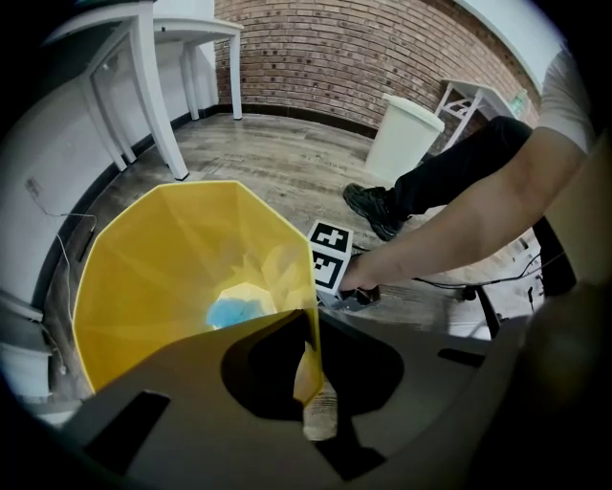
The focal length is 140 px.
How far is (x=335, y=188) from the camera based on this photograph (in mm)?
601

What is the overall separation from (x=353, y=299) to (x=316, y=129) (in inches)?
47.87

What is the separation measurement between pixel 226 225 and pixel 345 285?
19.5 cm

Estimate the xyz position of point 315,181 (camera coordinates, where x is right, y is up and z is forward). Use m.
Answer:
(0.039, 0.261, 0.603)

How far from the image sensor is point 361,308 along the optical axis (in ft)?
0.786

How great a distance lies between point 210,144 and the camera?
68.5cm

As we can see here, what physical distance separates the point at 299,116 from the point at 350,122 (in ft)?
1.467

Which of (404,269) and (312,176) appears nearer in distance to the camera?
(404,269)

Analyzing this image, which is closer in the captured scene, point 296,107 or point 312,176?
point 312,176

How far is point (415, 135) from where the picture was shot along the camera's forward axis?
48.9 cm

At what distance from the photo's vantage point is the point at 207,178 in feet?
1.738

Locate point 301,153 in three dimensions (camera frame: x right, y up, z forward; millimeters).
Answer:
(-24, 480, 719)

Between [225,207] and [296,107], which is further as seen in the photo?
[296,107]

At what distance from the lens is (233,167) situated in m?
0.589

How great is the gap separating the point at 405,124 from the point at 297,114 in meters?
0.964

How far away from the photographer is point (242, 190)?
13.4cm

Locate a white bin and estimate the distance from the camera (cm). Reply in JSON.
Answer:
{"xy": [401, 139], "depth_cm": 53.7}

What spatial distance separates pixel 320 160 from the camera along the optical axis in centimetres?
71.0
